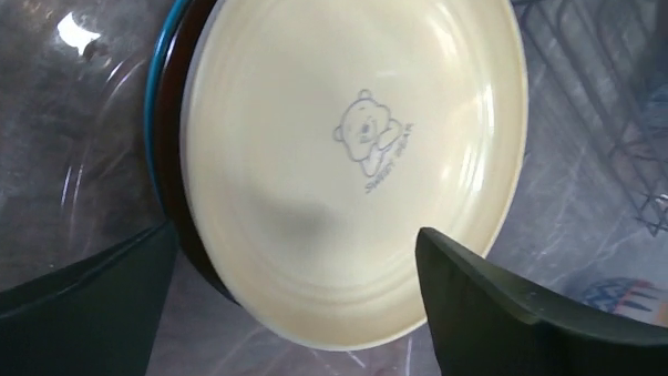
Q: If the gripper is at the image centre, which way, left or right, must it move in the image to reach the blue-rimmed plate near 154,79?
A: Left
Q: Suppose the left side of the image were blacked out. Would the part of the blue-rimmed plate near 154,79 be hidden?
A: Yes
